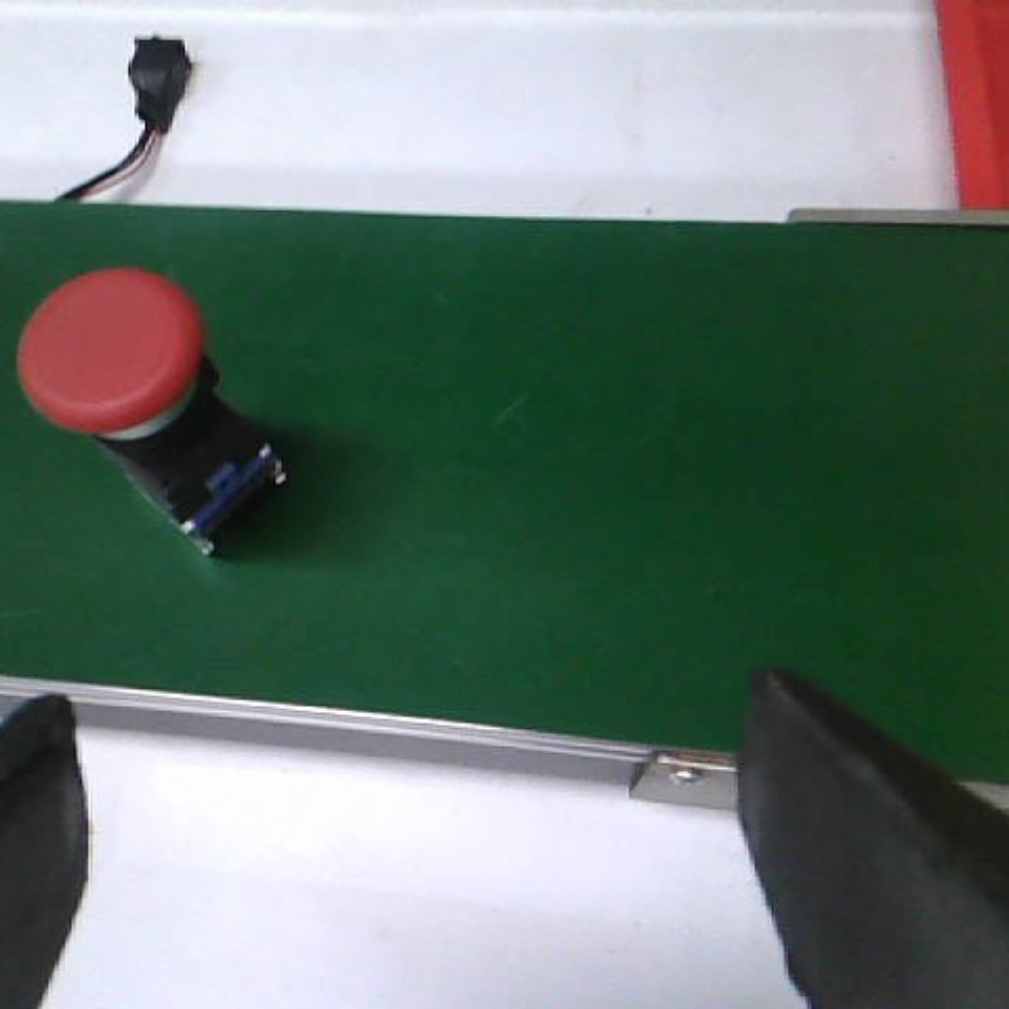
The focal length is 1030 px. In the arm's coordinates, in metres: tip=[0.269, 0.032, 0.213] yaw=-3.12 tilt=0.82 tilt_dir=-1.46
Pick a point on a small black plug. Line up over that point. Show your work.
Small black plug: at (162, 68)
Going straight down, the gripper lands at: (501, 901)
Offset right in the image ~ -0.116 m
Offset up in the image ~ 0.314 m
Image right, in the arm's axes = (cos(yaw), sin(yaw)) = (cos(-3.12), sin(-3.12)) = (-1.000, -0.022)
Image up, in the arm's axes = (-sin(yaw), cos(yaw)) = (0.022, -1.000)
Move = offset right * image right + offset up * image up = -0.116 * (-1.000, -0.022) + 0.314 * (0.022, -1.000) = (0.123, -0.311) m
New position = tip + move = (0.269, 0.032) + (0.123, -0.311) = (0.392, -0.279) m
Distance to move = sqrt(0.123**2 + (-0.311)**2) = 0.334 m
Lined up before moving (within 0.02 m)? 0.334 >= 0.02, so no
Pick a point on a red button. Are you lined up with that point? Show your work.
Red button: at (110, 345)
Going straight down, the gripper lands at: (501, 901)
Offset right in the image ~ -0.062 m
Offset up in the image ~ 0.088 m
Image right, in the arm's axes = (cos(yaw), sin(yaw)) = (cos(-3.12), sin(-3.12)) = (-1.000, -0.022)
Image up, in the arm's axes = (-sin(yaw), cos(yaw)) = (0.022, -1.000)
Move = offset right * image right + offset up * image up = -0.062 * (-1.000, -0.022) + 0.088 * (0.022, -1.000) = (0.064, -0.087) m
New position = tip + move = (0.269, 0.032) + (0.064, -0.087) = (0.333, -0.055) m
Distance to move = sqrt(0.064**2 + (-0.087)**2) = 0.108 m
Lined up (within 0.02 m)? 0.108 >= 0.02, so no
